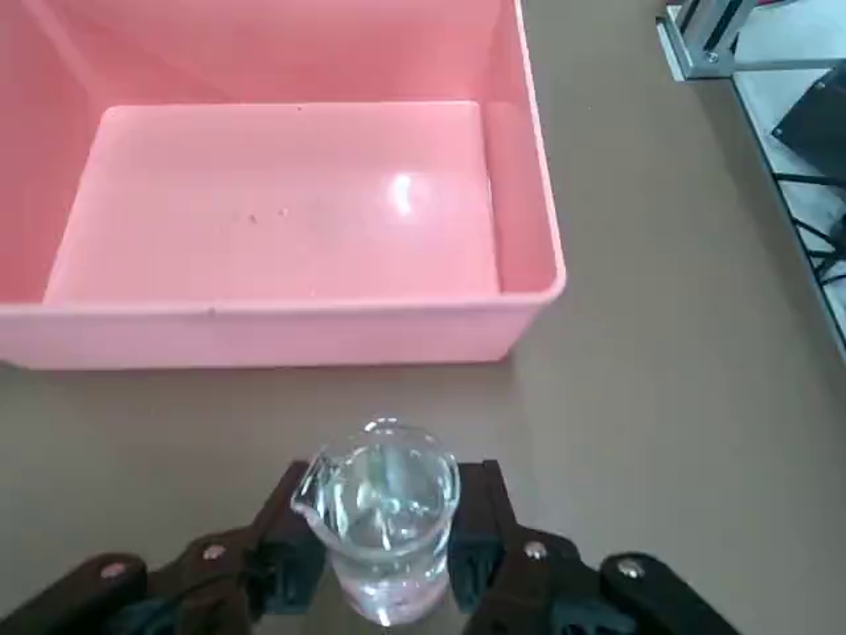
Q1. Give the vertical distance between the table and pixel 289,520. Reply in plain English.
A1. It's 17.7 cm up.

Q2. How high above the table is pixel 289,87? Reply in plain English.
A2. It's 1.8 cm up.

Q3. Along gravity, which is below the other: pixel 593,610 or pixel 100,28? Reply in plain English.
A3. Pixel 100,28 is lower.

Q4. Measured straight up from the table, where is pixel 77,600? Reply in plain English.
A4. Its height is 20.5 cm.

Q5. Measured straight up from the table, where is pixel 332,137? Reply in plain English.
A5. Its height is 0.0 cm.

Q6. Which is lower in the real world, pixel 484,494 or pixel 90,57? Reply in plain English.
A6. Pixel 90,57 is lower.

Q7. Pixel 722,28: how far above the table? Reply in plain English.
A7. It's 2.8 cm up.

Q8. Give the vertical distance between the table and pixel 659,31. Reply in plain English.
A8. Its height is 0.0 cm.

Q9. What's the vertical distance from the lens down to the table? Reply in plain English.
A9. It's 30.1 cm up.

